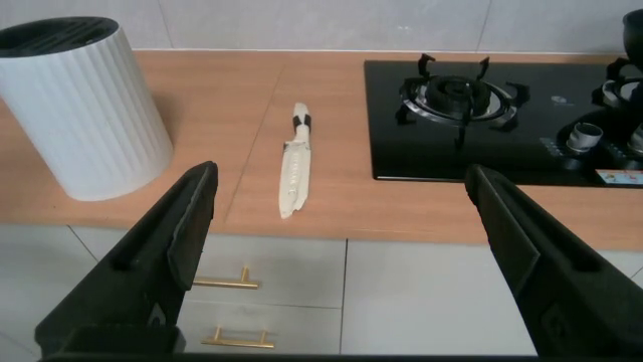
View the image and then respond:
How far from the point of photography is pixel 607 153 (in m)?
0.516

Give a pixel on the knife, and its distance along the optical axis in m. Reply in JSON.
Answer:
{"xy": [294, 173], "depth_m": 0.463}

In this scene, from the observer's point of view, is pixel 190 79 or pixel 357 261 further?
pixel 190 79

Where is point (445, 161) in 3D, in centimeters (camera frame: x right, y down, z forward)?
(19.2, -2.8, 49.8)

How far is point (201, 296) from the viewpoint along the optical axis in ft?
1.998

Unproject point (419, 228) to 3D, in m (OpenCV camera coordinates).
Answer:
(0.126, 0.061, 0.413)

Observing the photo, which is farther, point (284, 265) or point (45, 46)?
point (284, 265)

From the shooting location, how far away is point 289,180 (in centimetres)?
45.4

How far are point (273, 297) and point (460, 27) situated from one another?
743 millimetres

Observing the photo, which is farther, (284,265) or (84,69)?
(284,265)

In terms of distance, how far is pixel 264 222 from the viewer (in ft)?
1.374

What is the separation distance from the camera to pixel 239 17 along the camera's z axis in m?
0.805

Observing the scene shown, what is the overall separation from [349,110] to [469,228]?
30.0 cm

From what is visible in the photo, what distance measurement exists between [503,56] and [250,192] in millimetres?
709

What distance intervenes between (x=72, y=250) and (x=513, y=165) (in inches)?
26.69

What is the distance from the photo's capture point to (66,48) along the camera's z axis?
13.68 inches

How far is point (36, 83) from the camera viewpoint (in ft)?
1.105

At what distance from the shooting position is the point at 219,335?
74.7 cm

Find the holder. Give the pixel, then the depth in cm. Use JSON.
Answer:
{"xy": [82, 109], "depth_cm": 37.4}
